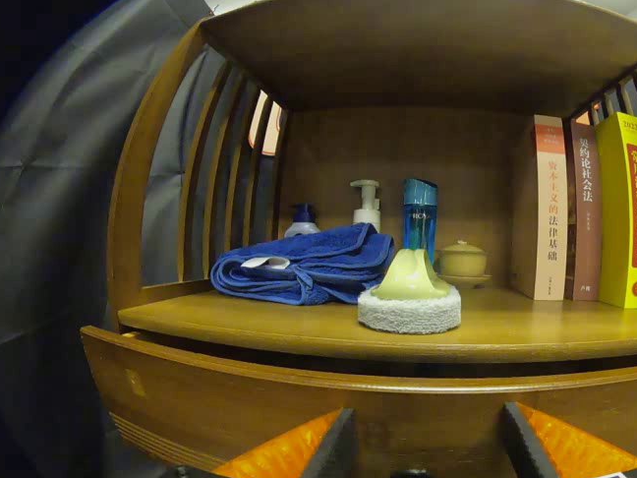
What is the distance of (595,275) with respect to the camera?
0.964 ft

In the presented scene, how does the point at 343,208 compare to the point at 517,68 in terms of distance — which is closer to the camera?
the point at 517,68

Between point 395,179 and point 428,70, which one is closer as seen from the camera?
point 428,70

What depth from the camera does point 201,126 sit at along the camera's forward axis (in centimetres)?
39.8

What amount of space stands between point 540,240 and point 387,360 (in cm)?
28.2

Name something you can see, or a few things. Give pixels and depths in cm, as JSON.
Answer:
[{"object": "folded blue towel", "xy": [306, 268], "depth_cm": 33.6}, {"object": "wooden countertop", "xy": [571, 327], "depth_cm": 18.6}]

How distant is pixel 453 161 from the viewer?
21.38 inches

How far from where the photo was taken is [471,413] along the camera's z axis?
4.61 inches

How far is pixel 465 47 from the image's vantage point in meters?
0.351

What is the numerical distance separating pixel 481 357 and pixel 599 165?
36.2 cm

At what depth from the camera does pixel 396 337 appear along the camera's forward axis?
0.202 metres

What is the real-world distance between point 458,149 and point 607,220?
1.048ft

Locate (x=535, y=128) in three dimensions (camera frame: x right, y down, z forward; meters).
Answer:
(0.269, -0.187, 0.339)

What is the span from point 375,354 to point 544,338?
0.386 ft

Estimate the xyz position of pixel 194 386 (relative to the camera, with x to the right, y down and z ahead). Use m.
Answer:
(-0.084, 0.095, 0.169)

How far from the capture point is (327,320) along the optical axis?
26.0 cm

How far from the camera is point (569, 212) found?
0.326 meters

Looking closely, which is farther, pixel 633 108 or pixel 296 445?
pixel 633 108
